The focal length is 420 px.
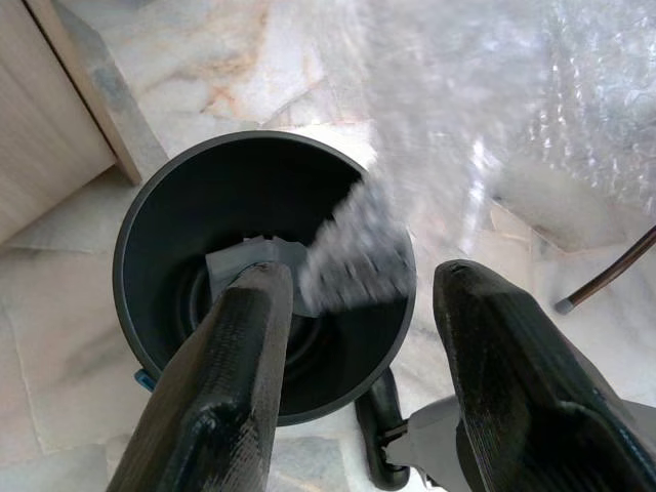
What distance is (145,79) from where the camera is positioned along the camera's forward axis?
732mm

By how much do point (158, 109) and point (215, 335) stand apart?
2.487 ft

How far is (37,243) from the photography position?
60.8cm

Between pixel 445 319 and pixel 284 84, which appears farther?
pixel 284 84

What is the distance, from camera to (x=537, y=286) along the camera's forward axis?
781mm

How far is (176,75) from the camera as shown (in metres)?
0.748

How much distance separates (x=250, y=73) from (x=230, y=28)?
0.107 metres

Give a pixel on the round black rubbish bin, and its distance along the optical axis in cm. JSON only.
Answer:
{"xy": [154, 215], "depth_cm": 40.3}

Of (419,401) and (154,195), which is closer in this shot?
(154,195)

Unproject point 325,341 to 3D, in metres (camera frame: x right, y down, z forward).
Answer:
(-0.010, 0.133, 0.558)

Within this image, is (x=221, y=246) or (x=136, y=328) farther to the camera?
(x=221, y=246)

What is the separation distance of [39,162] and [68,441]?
37.1cm

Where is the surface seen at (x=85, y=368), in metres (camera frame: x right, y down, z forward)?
(-0.351, 0.177, 0.581)

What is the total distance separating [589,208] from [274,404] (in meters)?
0.976

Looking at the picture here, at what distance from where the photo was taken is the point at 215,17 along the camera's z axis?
2.616 feet

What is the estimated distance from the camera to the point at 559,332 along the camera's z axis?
0.065 metres

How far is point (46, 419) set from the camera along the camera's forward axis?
0.554 m

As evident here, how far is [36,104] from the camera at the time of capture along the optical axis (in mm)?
406
